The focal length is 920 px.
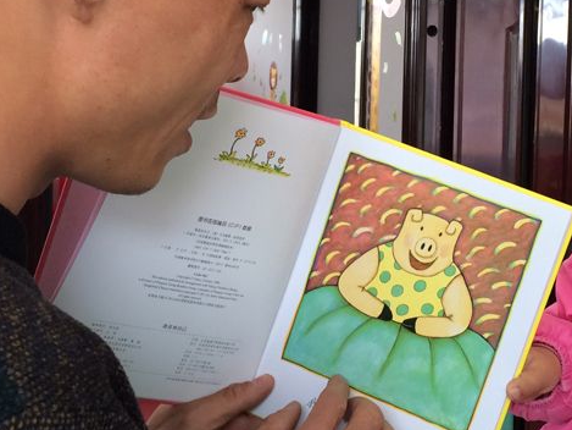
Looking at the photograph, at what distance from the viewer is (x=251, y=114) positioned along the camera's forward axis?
88cm

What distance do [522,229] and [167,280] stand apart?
0.35 m

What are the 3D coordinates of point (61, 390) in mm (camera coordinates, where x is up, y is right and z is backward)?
(-88, -113, -485)

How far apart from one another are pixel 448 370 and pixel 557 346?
299 millimetres

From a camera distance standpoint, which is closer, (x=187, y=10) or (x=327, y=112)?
(x=187, y=10)

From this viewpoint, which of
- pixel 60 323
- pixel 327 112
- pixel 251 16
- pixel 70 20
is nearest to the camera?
pixel 60 323

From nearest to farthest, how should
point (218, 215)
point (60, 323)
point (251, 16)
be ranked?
point (60, 323)
point (251, 16)
point (218, 215)

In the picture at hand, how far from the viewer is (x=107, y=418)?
51 centimetres

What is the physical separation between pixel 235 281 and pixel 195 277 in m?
0.04

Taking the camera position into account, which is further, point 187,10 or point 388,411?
point 388,411

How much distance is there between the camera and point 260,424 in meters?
0.95

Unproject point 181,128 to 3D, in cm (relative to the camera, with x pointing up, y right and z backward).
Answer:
(7, -8, -74)

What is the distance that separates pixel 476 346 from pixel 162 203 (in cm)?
34

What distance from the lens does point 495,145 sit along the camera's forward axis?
128 inches

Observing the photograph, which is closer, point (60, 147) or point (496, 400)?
point (60, 147)

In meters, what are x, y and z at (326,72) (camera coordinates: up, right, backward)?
(0.74, 0.21, -4.77)

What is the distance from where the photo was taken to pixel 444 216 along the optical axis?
910 millimetres

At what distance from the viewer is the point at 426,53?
3143 mm

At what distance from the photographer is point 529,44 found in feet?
7.08

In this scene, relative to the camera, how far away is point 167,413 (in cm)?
96

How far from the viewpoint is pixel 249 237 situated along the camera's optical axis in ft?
2.97

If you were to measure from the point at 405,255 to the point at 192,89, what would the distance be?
323 millimetres

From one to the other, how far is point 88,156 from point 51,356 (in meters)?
0.23
